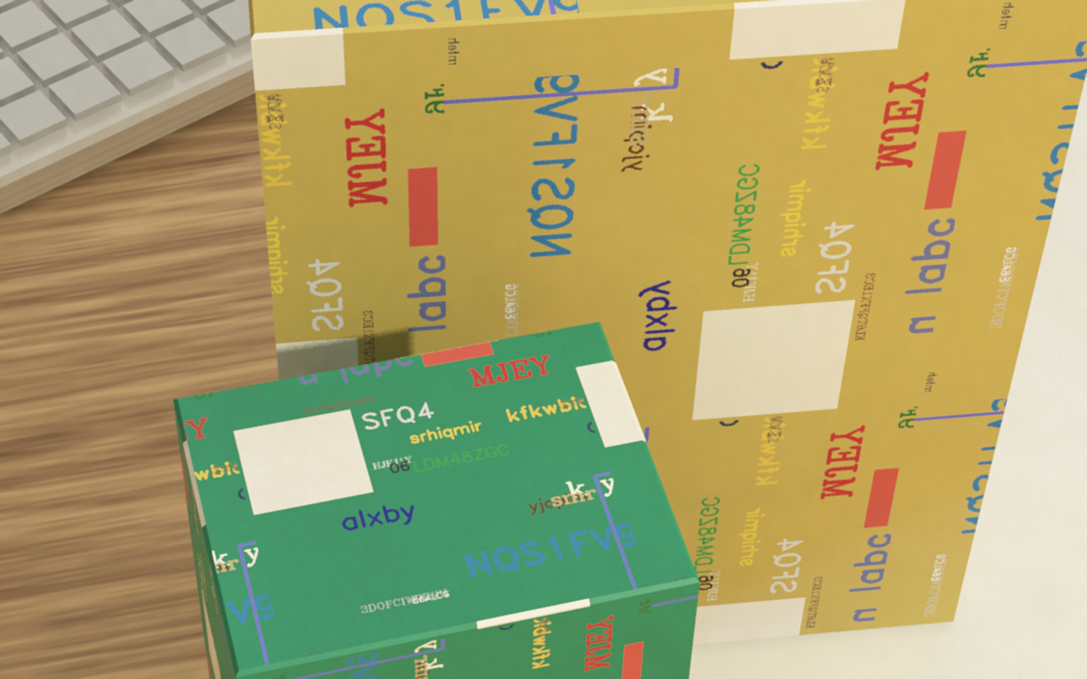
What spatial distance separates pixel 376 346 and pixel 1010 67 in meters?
0.149

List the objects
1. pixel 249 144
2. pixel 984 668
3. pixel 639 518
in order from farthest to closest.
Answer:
pixel 249 144 → pixel 984 668 → pixel 639 518

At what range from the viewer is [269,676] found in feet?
1.463

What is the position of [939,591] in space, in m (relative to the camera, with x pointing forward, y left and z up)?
(0.651, -0.102, -0.065)

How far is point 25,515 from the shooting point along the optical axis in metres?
0.681

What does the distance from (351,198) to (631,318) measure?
0.074m

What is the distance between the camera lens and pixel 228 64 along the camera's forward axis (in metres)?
0.785

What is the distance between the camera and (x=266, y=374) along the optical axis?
71.7 cm

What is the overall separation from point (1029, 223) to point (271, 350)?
0.253m

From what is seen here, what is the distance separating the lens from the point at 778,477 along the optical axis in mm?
608

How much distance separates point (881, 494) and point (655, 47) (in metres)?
0.163

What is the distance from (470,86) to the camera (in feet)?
1.648

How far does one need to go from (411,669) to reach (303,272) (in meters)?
0.112

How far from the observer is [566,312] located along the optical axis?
0.555m

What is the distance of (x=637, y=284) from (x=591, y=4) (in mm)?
79

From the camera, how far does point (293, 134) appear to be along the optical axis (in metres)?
0.506

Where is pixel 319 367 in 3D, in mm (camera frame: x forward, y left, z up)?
(558, 49, -6)

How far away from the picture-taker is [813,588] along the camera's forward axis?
643 mm

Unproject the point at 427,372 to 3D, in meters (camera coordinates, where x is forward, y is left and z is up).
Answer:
(0.492, 0.023, -0.006)

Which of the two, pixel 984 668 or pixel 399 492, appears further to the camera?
pixel 984 668

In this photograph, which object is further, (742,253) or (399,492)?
(742,253)

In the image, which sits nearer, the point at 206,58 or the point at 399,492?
the point at 399,492

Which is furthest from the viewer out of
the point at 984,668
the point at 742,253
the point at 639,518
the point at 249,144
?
the point at 249,144
